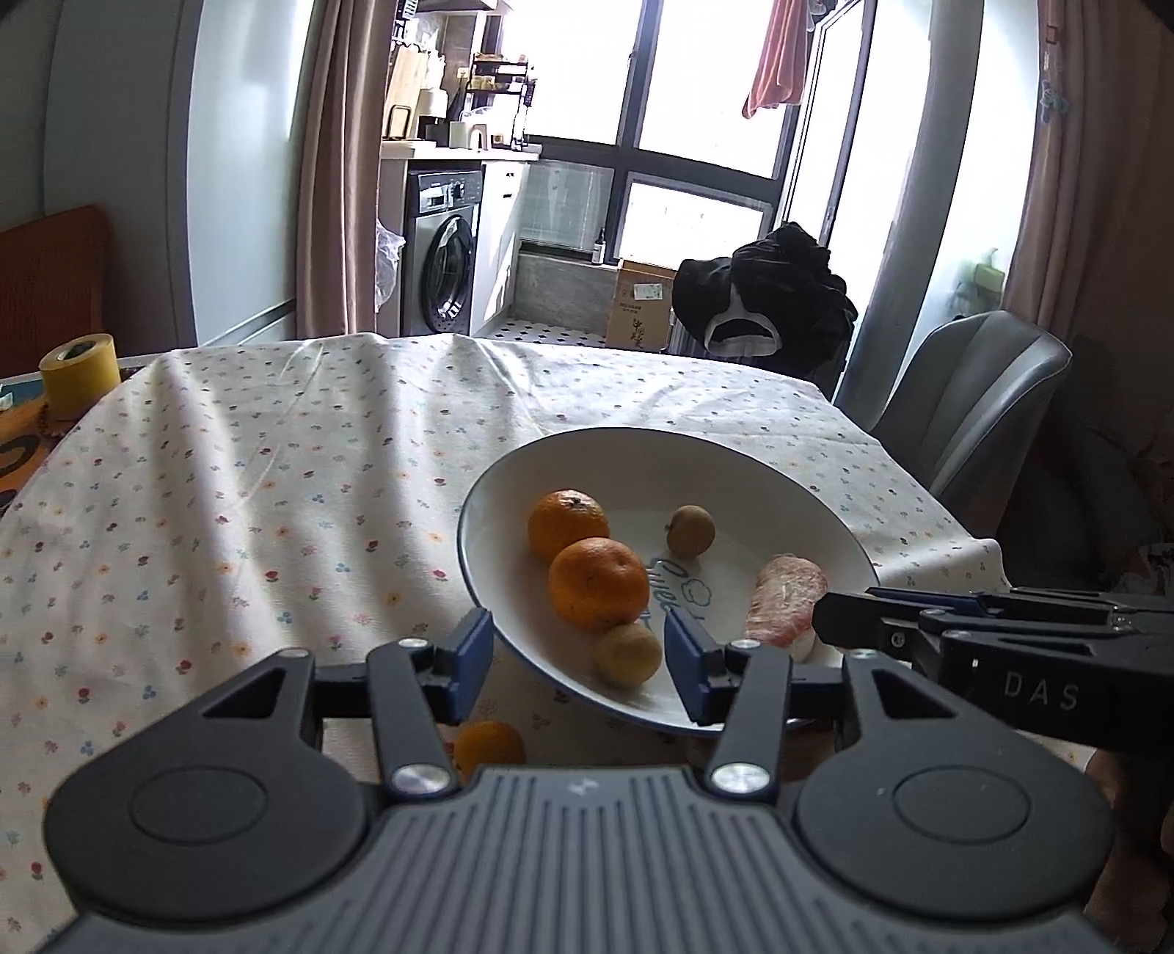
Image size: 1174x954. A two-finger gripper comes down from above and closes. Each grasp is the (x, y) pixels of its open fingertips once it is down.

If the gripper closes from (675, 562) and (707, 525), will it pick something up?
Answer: Yes

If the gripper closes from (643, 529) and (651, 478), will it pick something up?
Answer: No

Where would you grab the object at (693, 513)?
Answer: [[631, 534], [744, 547]]

